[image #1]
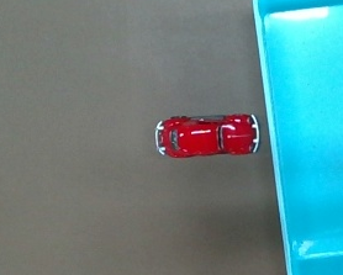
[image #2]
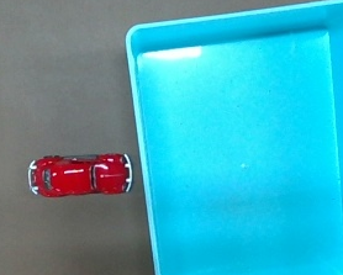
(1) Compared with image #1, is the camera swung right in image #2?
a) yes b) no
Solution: a
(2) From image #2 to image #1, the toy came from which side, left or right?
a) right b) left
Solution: b
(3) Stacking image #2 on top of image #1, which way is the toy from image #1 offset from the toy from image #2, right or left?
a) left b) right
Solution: b
